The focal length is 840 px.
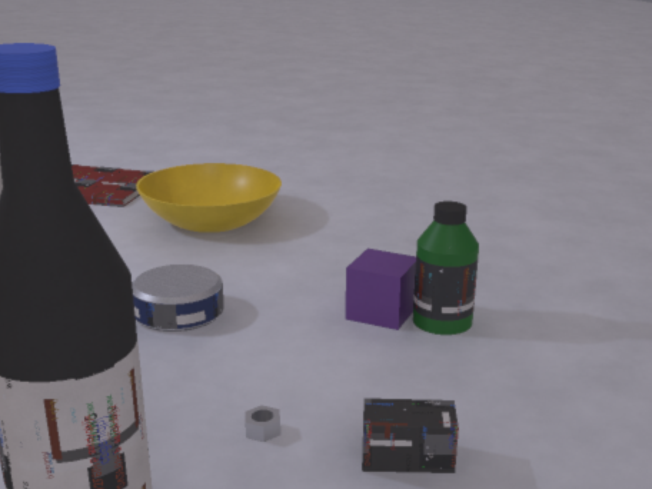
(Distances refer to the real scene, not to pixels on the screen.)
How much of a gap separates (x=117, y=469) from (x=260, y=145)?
988 mm

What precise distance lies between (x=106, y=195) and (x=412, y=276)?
49.0cm

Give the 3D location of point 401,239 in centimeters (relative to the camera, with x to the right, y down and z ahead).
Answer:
(9.1, -0.6, 100.5)

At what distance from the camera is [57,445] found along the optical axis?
0.427 m

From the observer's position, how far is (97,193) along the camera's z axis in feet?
3.668

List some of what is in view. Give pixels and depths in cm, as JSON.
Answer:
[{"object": "bowl", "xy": [209, 192], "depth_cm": 110.8}, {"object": "box", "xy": [409, 435], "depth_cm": 57.2}, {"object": "block", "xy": [381, 289], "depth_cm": 77.9}]

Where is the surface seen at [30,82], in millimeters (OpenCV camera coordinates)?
(-129, -71, 385)

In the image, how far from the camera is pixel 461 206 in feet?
2.494

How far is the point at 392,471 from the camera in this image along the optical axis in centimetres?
58.4

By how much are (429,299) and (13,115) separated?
0.460 metres

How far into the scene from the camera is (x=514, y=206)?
3.685ft

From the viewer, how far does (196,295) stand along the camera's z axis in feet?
2.548

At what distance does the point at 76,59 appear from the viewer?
2.092m

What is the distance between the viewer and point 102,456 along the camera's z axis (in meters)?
0.438
